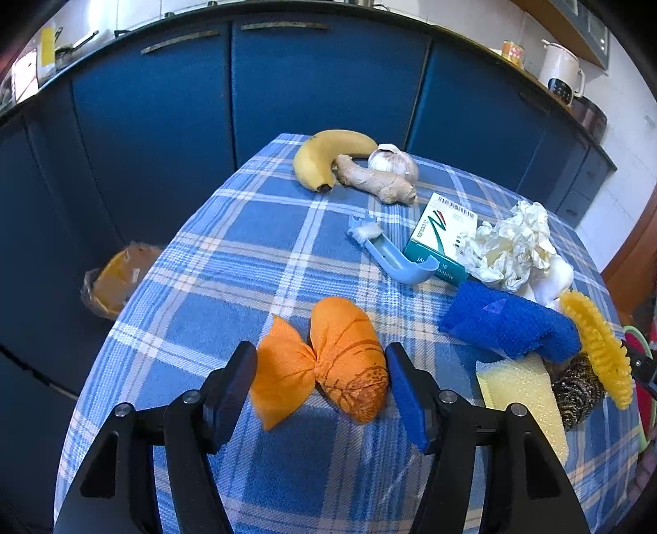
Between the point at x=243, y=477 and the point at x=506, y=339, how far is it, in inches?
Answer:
5.5 inches
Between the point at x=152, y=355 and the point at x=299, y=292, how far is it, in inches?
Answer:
3.8 inches
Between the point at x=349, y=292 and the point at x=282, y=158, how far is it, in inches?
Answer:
8.0 inches
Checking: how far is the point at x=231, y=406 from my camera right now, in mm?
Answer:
78 millimetres
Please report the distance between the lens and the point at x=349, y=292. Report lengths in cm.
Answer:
15.7 centimetres
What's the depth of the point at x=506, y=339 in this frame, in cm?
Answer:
9.7 centimetres
